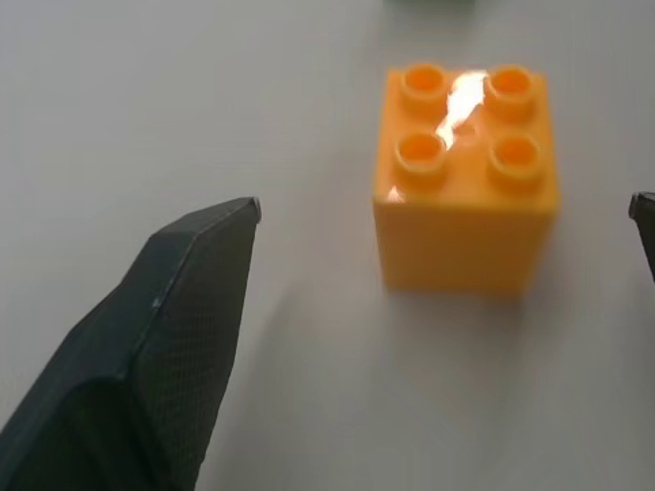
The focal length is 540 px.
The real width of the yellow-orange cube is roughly 3 cm.
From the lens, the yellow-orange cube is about 9 cm away.
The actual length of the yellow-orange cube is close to 4 cm.
